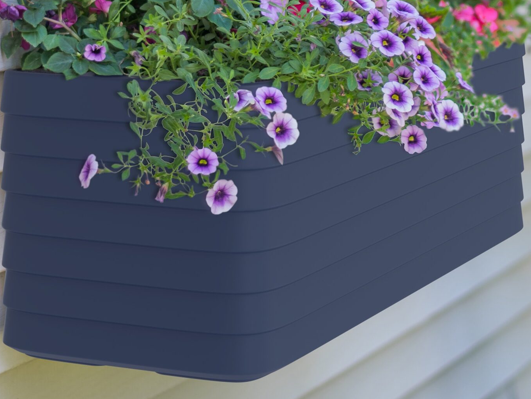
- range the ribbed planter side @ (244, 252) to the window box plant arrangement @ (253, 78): 159 millimeters
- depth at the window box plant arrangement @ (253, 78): 1108 millimeters
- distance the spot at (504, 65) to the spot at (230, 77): 552 millimeters
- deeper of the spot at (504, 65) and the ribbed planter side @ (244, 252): the spot at (504, 65)
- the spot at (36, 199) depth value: 1132 millimeters
